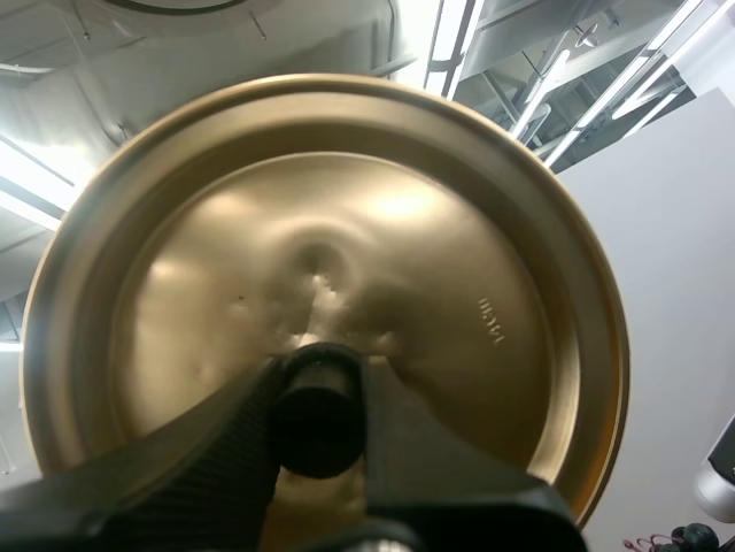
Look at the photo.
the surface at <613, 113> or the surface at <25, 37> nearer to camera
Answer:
the surface at <25, 37>
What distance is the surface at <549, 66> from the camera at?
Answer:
3.73 metres
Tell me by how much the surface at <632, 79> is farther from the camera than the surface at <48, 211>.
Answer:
2.34 metres
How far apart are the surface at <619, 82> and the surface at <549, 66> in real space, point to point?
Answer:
0.94 metres
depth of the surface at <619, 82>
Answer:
4.16 metres
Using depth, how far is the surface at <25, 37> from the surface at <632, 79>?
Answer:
4.63 metres
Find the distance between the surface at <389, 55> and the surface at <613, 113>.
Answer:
3.57 metres
